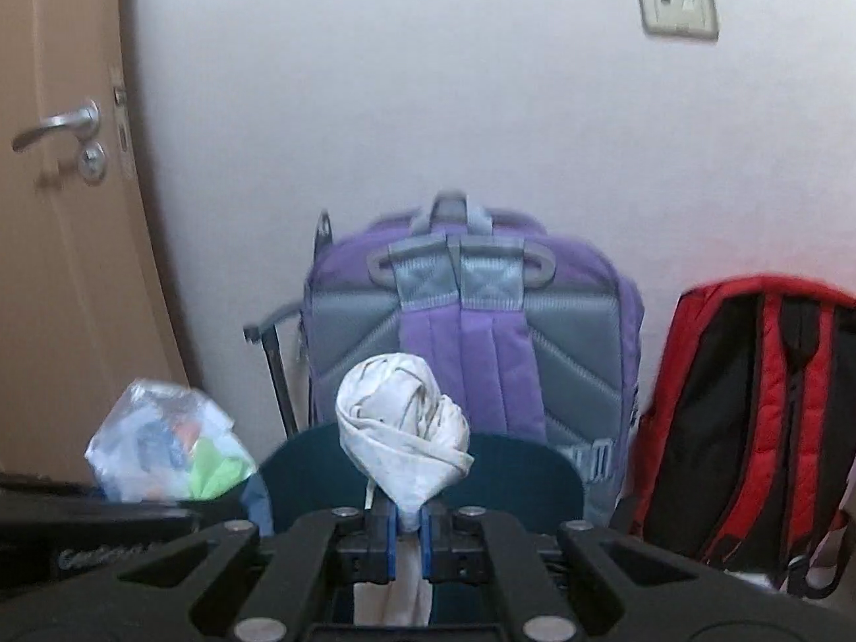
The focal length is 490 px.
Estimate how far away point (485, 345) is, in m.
0.381
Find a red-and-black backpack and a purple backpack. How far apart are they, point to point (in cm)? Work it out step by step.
Red-and-black backpack: pixel (748, 436), depth ≈ 41.4 cm
Purple backpack: pixel (524, 323), depth ≈ 36.4 cm
Offset across the image ≈ 28.0 cm
Depth offset = 41.4 - 36.4 = 5.0 cm
Distance = √(offset across the image² + depth offset²) = √(28.0² + 5.0²) = 28.4 cm
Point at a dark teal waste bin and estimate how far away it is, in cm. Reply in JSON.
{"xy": [521, 478], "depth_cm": 34.8}
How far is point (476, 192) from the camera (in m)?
0.518
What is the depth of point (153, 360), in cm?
67.0
